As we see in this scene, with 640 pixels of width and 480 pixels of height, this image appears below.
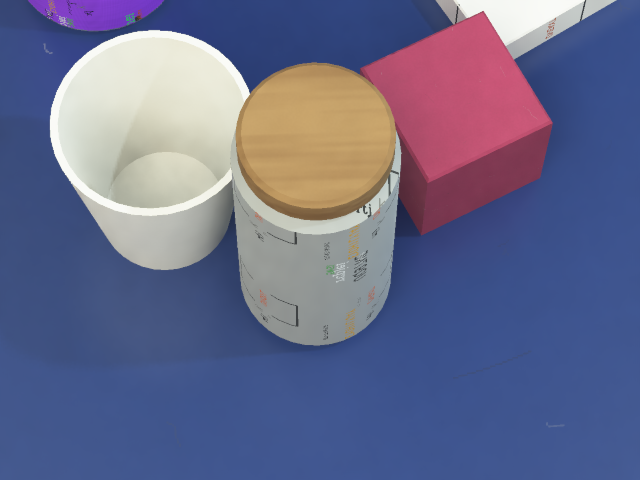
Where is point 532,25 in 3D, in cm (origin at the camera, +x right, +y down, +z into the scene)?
(9.0, -9.1, 95.2)

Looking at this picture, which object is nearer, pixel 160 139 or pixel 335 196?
pixel 335 196

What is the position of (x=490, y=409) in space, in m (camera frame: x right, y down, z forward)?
(0.069, 0.069, 0.910)

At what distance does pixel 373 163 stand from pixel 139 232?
0.124 m

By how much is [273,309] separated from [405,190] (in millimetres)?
82

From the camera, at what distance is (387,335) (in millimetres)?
921

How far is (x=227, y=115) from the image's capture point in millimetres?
895

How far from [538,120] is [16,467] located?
251mm

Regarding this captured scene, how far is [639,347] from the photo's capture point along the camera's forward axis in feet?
3.018

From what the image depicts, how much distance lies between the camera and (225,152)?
91.7cm

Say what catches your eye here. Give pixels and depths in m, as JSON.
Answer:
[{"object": "cup", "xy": [152, 143], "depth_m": 0.941}]

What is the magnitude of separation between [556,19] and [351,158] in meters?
0.199

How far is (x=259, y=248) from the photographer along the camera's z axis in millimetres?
837

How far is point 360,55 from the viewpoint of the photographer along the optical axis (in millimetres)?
970

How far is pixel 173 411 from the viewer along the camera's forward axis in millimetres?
909

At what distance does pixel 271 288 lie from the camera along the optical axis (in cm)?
86.8

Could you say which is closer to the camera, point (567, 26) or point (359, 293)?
point (359, 293)

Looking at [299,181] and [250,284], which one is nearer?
[299,181]
